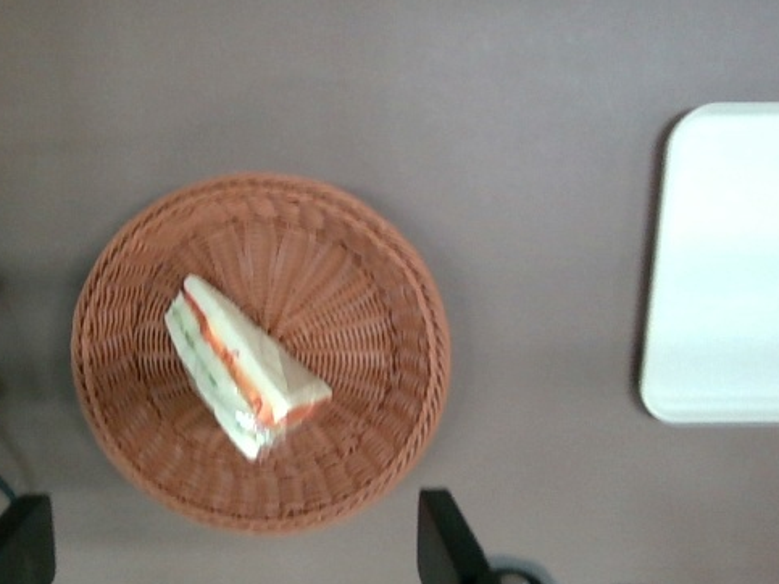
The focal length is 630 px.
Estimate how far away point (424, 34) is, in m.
0.481
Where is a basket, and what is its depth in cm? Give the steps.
Position in the image: (129, 429)
Opposite edges: (71, 353), (449, 353)
Size in pixels = 449 − 71 = 378 px
Real size ≈ 29.2 cm
Depth = focal length × real size ÷ size in pixels = 630 × 29.2 ÷ 378 = 48.7 cm
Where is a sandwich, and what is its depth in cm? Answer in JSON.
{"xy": [241, 367], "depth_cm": 43.8}
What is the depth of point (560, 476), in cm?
56.1
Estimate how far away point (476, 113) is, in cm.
49.3
